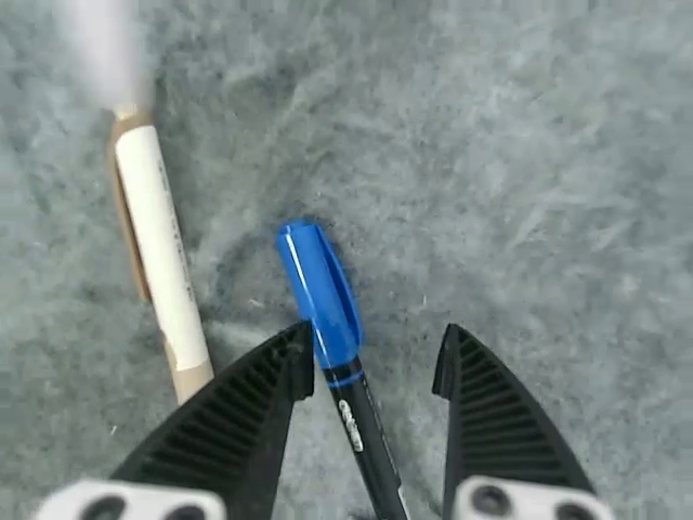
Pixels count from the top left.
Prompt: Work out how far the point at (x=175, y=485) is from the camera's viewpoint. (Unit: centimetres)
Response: That's 7.8 centimetres.

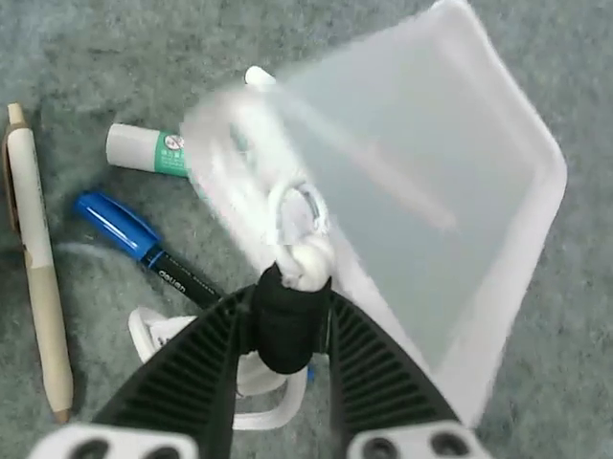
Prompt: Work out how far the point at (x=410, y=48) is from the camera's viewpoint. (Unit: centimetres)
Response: That's 28.2 centimetres.

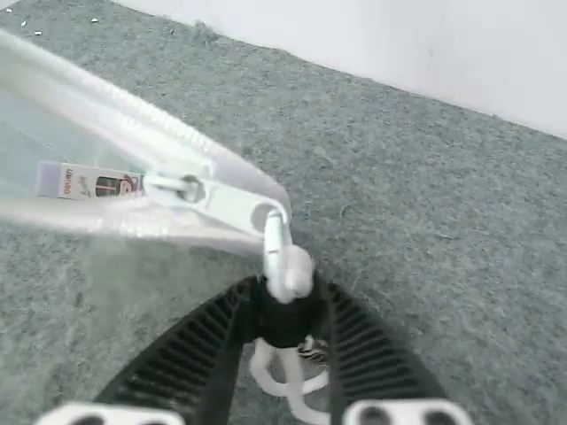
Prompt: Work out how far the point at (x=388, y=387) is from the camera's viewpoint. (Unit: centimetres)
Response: That's 8.3 centimetres.

